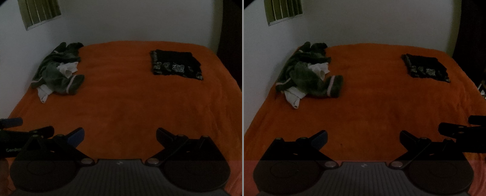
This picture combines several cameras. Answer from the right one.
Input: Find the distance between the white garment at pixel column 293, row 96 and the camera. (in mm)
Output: 458 mm.
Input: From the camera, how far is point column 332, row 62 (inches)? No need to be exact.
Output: 27 in.
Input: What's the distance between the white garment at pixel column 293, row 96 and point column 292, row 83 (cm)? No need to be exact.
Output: 8 cm.
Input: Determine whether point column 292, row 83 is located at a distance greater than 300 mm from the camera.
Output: Yes.
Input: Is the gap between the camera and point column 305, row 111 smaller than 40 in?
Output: Yes.
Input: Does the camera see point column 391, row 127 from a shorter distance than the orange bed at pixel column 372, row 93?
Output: Yes.
